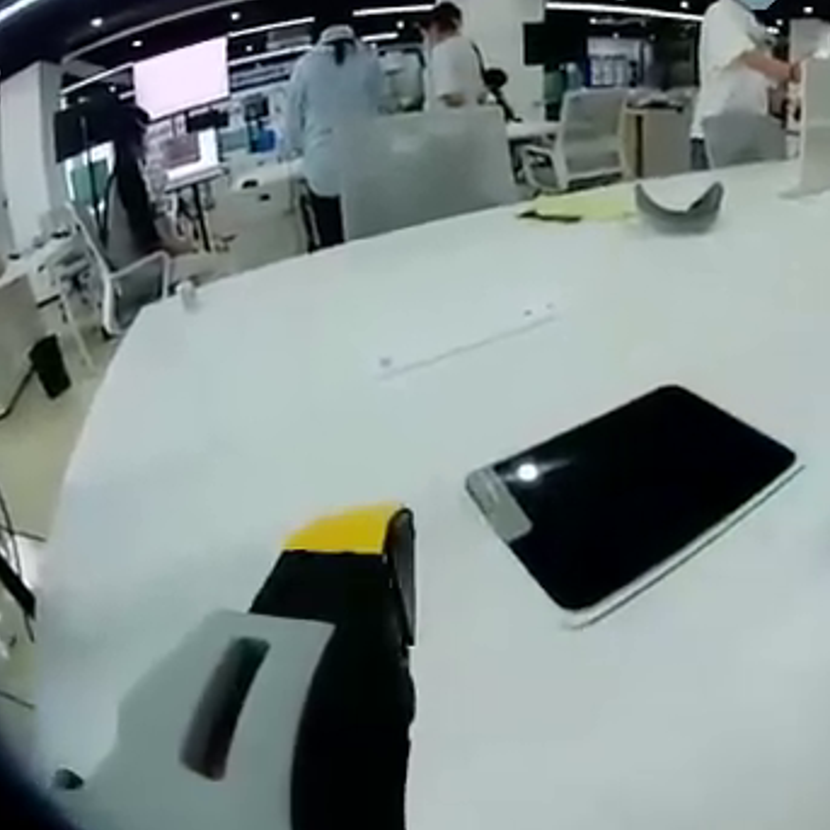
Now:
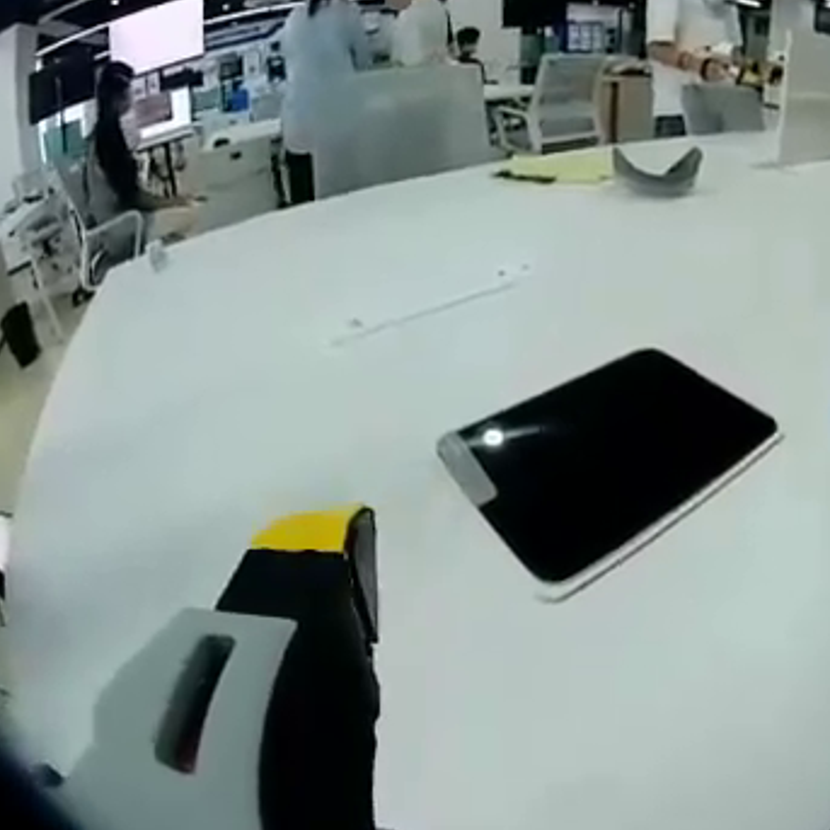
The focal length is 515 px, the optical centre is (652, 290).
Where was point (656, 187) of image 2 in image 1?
[680, 223]
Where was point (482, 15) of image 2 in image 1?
[504, 53]
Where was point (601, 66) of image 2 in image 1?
[624, 100]
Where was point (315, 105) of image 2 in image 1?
[340, 147]
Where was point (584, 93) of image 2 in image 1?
[608, 127]
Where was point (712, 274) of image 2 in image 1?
[735, 309]
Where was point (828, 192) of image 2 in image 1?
out of view
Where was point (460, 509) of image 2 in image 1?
[489, 543]
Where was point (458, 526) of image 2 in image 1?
[487, 559]
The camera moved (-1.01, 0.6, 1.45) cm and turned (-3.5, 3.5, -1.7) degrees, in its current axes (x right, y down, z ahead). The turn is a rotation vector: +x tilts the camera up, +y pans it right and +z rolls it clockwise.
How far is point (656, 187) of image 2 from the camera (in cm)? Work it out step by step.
Match in image 1: (680, 223)
Lens distortion: small
With the camera's turn undone = (680, 223) rotated by (3.5, -3.5, 1.7) degrees = (651, 191)
Shift in x = 651 - 656 = -5 px, too small to triangulate
Estimated depth ≈ 97.8 cm
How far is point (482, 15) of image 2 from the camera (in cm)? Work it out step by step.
Match in image 1: (504, 53)
Lens distortion: too large to triangulate
Estimated depth ≈ 508.8 cm
